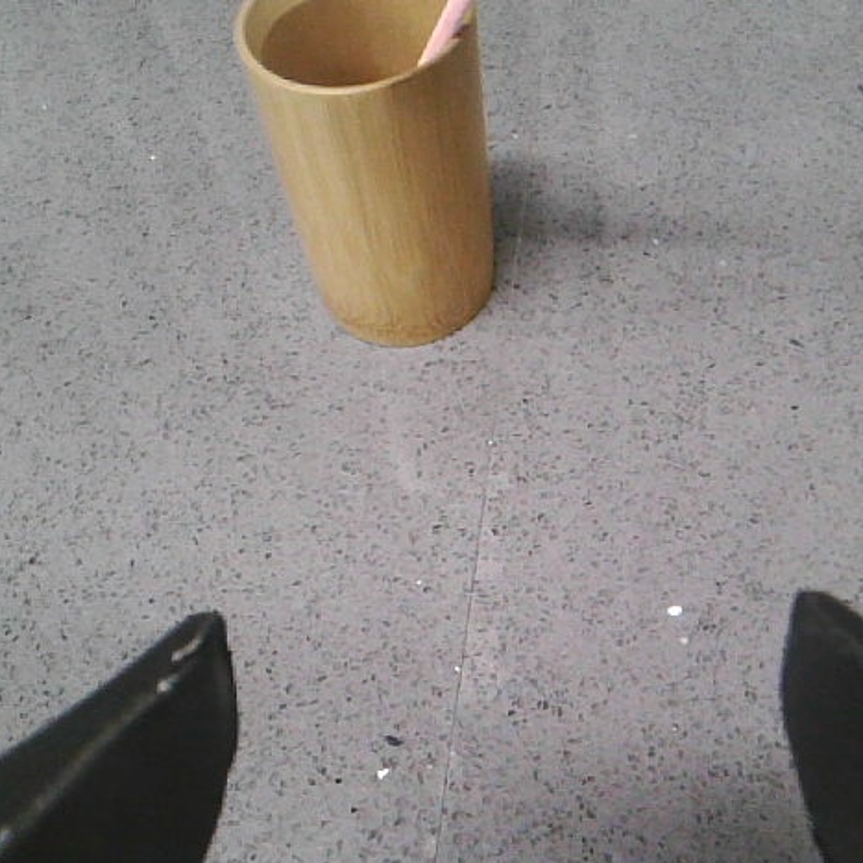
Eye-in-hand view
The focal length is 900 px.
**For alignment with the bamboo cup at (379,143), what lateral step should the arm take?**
Looks like 4 centimetres left.

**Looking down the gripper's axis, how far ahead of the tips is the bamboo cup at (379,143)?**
Looks like 21 centimetres.

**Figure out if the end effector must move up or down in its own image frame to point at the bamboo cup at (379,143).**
Up, as the camera sees it.

